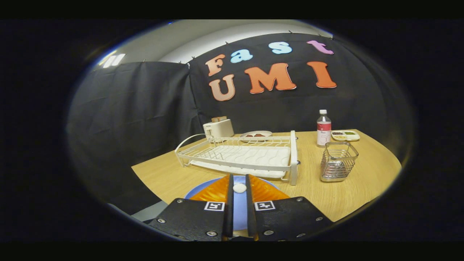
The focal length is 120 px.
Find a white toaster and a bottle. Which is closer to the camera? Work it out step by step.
White toaster: at (219, 128), depth: about 69.6 cm
Bottle: at (324, 128), depth: about 36.5 cm
Depths: 36.5 < 69.6
Closer: bottle
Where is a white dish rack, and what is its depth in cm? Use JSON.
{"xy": [239, 156], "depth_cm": 46.8}
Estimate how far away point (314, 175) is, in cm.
26.3
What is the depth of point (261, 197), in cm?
8.5
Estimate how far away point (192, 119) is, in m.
1.09
